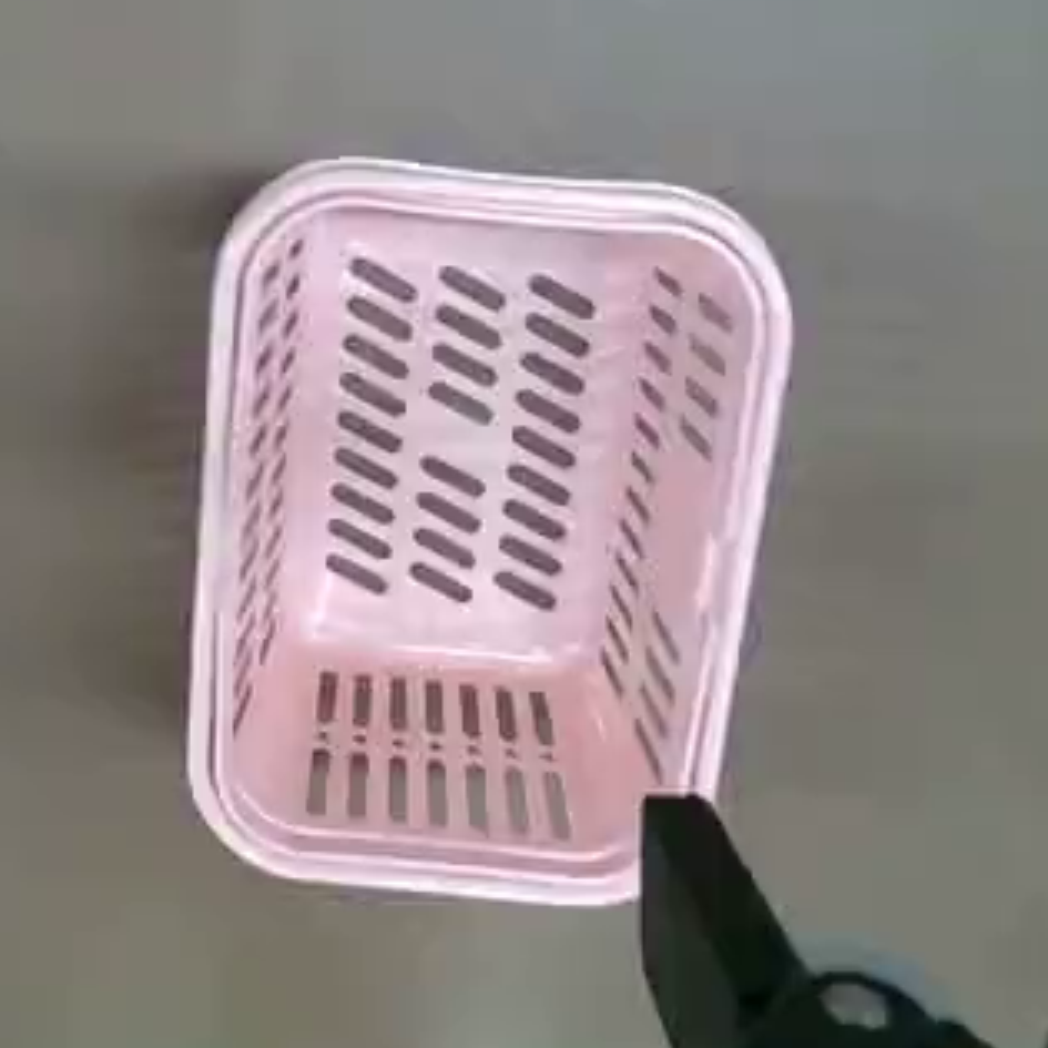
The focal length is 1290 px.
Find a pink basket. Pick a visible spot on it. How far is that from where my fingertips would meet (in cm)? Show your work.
Where the fingertips would meet: at (272, 803), depth ~ 15.6 cm
Pink basket: at (497, 387), depth ~ 60.7 cm
Forward = object depth - fingertip depth = 60.7 - 15.6 = 45.1 cm
Right of the fingertips ~ 8.1 cm
Down from the fingertips ~ -3.8 cm
Straight-line distance = sqrt(forward**2 + right**2 + down**2) = sqrt(45.1**2 + 8.1**2 + (-3.8)**2) = 46.0 cm
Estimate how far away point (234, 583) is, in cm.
48.5
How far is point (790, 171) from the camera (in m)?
0.579
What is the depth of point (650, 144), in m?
0.579
